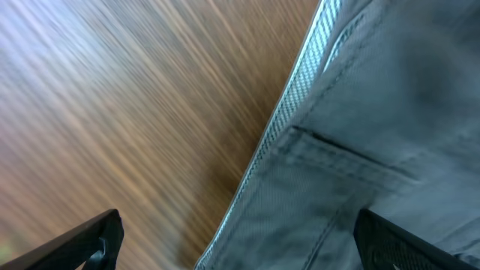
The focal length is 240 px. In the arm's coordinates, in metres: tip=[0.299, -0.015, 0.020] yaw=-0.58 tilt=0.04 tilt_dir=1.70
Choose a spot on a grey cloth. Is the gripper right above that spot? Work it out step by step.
Grey cloth: pixel (376, 149)
Where the gripper would land: (240, 172)
Error right in the picture ~ 0.066 m
Error up in the picture ~ 0.016 m
Picture right, in the arm's axes = (cos(yaw), sin(yaw)) = (cos(-0.58), sin(-0.58)) = (0.836, -0.548)
Picture up, in the arm's axes = (-sin(yaw), cos(yaw)) = (0.548, 0.836)
Move = error right * picture right + error up * picture up = 0.066 * (0.836, -0.548) + 0.016 * (0.548, 0.836) = (0.064, -0.023) m
Target = tip + move = (0.299, -0.015) + (0.064, -0.023) = (0.363, -0.038) m
Length of the move = sqrt(0.064**2 + (-0.023)**2) = 0.068 m
Lined up (within 0.02 m)? 0.068 >= 0.02, so no
